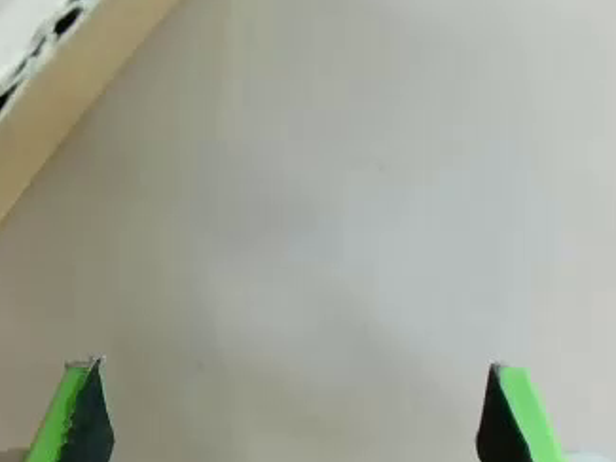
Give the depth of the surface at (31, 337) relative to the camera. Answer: The surface at (31, 337) has a depth from the camera of 238 millimeters.
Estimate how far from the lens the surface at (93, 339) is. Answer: The camera's distance to the surface at (93, 339) comes out to 242 millimeters.
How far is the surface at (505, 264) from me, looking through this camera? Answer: The estimated depth of the surface at (505, 264) from the camera is 272 millimeters.
